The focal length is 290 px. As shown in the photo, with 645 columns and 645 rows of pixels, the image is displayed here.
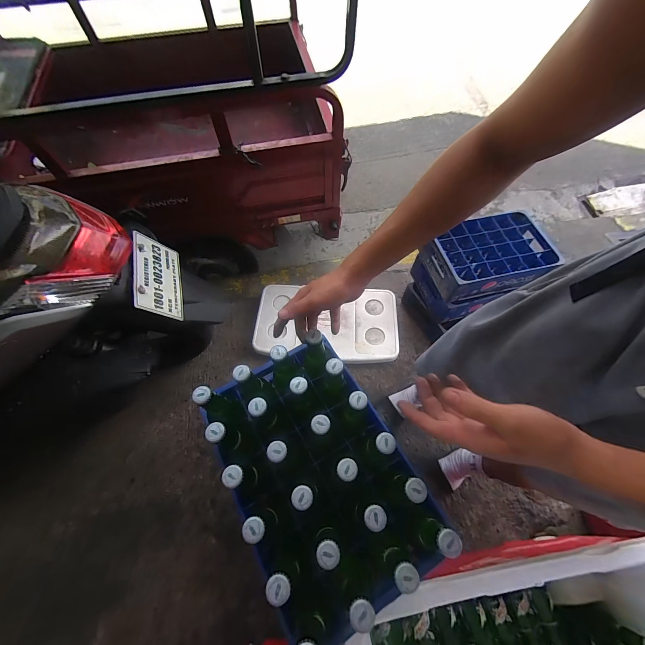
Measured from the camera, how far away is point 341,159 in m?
1.02

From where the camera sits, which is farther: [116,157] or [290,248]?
[290,248]

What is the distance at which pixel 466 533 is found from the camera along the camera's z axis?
914mm

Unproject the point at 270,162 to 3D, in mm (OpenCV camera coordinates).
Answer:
(-173, -526, 955)

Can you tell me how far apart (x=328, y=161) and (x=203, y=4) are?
91.7 cm

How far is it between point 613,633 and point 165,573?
3.736ft

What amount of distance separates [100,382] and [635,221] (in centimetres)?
255.5

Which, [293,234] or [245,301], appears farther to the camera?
[293,234]

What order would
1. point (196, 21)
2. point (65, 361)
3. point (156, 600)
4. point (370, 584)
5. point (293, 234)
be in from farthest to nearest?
point (293, 234)
point (196, 21)
point (156, 600)
point (65, 361)
point (370, 584)

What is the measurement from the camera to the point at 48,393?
702mm

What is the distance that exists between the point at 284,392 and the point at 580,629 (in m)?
0.91

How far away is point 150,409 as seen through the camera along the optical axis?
1070 mm

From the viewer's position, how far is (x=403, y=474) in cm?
47.1

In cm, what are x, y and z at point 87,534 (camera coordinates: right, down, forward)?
(-71.6, 64.4, 88.2)

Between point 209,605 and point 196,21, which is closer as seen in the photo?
point 209,605

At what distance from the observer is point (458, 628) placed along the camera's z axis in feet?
2.30

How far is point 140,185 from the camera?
0.93 meters

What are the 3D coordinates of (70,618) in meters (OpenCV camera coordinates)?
(-0.678, 0.797, 0.781)

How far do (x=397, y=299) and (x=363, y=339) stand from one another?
297mm

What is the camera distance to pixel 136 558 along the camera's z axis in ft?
2.81

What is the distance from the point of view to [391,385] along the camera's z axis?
3.758 ft

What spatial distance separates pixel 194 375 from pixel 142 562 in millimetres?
574

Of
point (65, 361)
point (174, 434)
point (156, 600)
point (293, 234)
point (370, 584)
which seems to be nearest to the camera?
point (370, 584)
